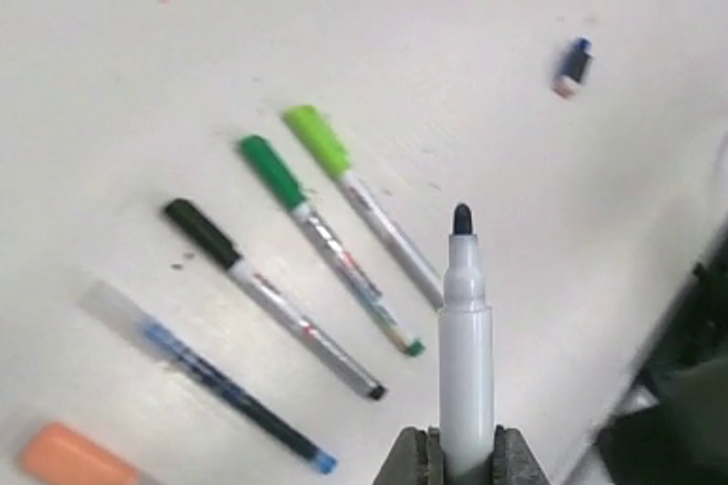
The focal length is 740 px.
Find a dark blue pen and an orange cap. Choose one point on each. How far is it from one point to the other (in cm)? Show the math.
Dark blue pen: pixel (104, 299), depth ≈ 33.9 cm
Orange cap: pixel (63, 459), depth ≈ 31.0 cm
Difference in the image plane ≈ 7.0 cm
Depth difference = 33.9 - 31.0 = 2.9 cm
Straight-line distance = √(difference in the image plane² + depth difference²) = √(7.0² + 2.9²) = 7.6 cm
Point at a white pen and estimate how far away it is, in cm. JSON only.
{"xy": [464, 319], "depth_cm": 12.3}
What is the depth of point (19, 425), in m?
0.319
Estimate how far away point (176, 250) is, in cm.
35.5
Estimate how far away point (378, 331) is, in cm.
40.0
